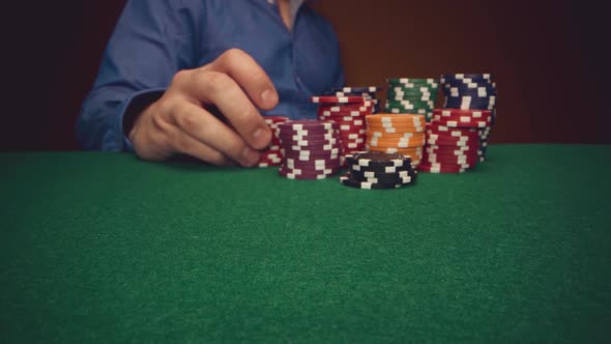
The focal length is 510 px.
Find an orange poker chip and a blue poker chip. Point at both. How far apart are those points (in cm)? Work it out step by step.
Orange poker chip: at (396, 118), depth ≈ 32.9 cm
Blue poker chip: at (467, 76), depth ≈ 37.8 cm
Offset across the image ≈ 7.2 cm
Depth offset = 37.8 - 32.9 = 4.9 cm
Total distance = √(offset across the image² + depth offset²) = √(7.2² + 4.9²) = 8.7 cm
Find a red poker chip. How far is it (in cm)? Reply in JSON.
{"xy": [464, 113], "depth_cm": 34.2}
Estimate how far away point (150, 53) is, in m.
0.41
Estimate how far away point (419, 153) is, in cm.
34.1
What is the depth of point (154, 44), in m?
0.41
